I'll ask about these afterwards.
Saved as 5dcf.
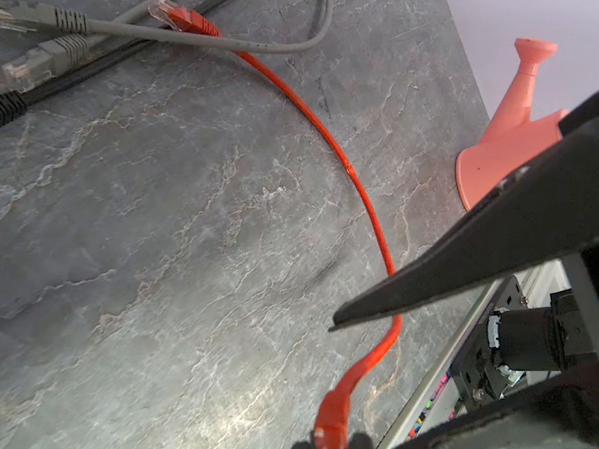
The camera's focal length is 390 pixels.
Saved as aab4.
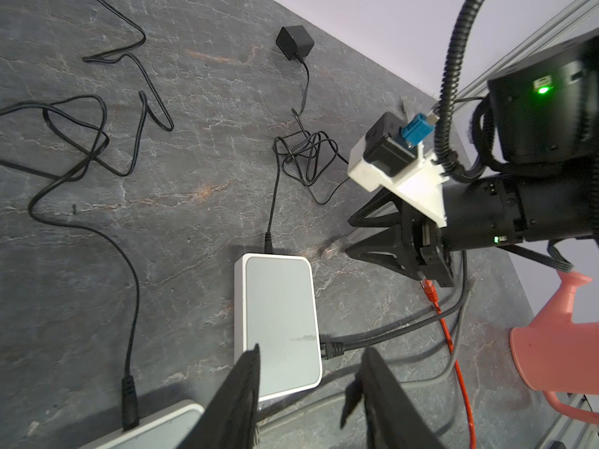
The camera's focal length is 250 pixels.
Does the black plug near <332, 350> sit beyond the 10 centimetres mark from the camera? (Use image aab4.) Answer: yes
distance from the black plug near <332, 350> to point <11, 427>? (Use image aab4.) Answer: about 20.9 centimetres
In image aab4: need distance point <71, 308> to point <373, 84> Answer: about 56.3 centimetres
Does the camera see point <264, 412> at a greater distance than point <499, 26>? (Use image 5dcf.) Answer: no
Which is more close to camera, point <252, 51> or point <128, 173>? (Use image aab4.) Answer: point <128, 173>
